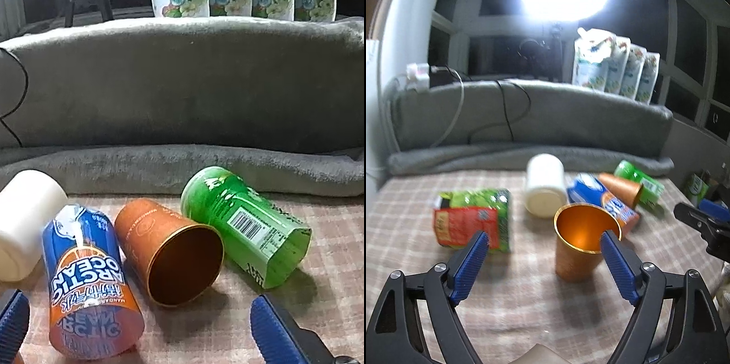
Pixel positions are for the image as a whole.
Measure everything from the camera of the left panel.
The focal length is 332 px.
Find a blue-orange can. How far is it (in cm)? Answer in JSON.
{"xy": [90, 292], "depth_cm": 20.1}
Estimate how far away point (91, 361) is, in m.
0.224
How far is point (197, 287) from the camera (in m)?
0.268
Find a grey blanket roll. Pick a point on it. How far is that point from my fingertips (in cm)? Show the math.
Where the fingertips would meet: at (139, 298), depth ≈ 12.9 cm
Grey blanket roll: at (125, 169), depth ≈ 38.9 cm
Ahead = object depth - fingertip depth = 38.9 - 12.9 = 26.0 cm
Right of the fingertips ≈ -1.5 cm
Down from the fingertips ≈ -8.1 cm
Straight-line distance = √(ahead² + right² + down²) = √(26.0² + (-1.5)² + (-8.1)²) = 27.3 cm
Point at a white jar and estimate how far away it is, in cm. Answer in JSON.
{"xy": [18, 234], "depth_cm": 27.3}
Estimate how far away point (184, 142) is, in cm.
40.9
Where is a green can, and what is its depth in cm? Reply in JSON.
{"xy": [248, 225], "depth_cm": 25.2}
